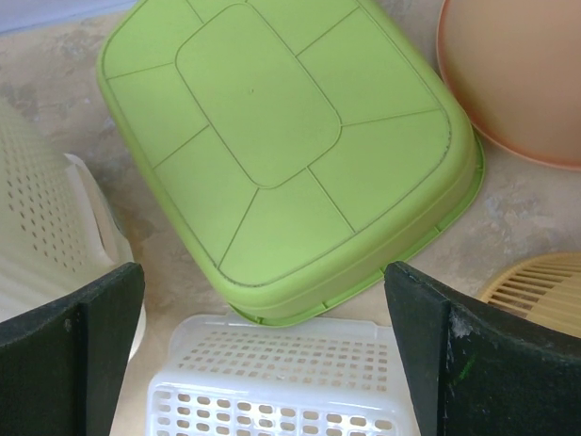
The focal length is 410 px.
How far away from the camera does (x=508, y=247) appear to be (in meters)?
0.354

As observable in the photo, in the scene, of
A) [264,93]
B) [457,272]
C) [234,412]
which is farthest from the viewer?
[457,272]

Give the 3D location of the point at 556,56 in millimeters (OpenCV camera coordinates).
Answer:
(231, -141, 365)

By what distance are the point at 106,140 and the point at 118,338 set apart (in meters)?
0.398

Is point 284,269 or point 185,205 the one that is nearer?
point 284,269

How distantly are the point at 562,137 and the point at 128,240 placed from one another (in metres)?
0.427

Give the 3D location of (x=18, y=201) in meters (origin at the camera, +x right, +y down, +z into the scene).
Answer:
(-0.181, -0.011, 0.259)

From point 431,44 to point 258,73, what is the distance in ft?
0.571

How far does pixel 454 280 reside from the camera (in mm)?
360

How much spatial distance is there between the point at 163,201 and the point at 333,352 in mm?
192

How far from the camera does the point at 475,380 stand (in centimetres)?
8.9

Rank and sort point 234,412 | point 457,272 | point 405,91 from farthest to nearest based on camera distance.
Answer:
point 457,272 > point 405,91 > point 234,412

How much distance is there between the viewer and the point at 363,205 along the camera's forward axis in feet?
0.997

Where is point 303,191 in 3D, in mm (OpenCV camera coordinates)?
(10, -20, 315)

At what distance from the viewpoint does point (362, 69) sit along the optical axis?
1.048 ft

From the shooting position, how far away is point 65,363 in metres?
0.086

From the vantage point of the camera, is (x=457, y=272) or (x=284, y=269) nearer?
(x=284, y=269)

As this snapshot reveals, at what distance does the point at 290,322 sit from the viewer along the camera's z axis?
1.205 ft

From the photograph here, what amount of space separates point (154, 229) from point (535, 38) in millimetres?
406

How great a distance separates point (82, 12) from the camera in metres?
0.493

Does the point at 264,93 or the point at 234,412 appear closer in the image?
the point at 234,412

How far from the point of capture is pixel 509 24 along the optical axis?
378 millimetres

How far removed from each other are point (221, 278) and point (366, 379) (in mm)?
131
